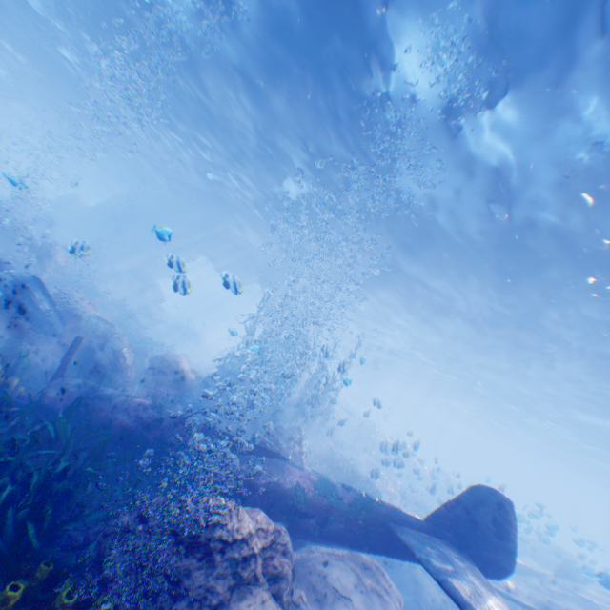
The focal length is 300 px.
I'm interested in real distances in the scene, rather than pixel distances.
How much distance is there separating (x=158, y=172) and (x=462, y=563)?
99.8ft

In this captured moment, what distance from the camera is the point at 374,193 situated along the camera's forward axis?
47.1 feet

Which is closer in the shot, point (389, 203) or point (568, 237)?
point (568, 237)

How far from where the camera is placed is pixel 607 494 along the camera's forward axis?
1783 inches

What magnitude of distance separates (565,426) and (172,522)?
37445mm

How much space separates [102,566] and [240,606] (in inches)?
68.0

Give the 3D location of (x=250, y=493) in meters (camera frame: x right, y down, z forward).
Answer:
(-1.11, 3.81, 6.18)

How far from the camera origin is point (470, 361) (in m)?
27.0

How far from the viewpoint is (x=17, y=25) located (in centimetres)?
1759

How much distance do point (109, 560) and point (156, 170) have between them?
2852 cm

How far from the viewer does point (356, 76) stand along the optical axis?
391 inches

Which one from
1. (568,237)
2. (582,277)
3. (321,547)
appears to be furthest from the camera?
(582,277)

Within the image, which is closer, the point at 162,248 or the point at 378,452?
the point at 378,452

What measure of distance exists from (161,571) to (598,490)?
67856mm

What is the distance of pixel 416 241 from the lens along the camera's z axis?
627 inches

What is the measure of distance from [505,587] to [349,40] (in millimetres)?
22767

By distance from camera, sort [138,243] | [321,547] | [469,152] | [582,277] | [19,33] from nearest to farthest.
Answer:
1. [321,547]
2. [469,152]
3. [582,277]
4. [19,33]
5. [138,243]

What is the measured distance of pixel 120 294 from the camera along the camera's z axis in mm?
28531

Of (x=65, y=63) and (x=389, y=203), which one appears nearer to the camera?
(x=389, y=203)

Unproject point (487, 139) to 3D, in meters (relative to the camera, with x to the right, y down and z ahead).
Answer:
(5.71, -5.17, 9.54)

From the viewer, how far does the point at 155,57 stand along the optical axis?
1402cm

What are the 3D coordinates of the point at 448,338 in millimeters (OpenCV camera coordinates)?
(11795, 2782, 25078)

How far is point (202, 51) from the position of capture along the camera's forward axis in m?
12.3
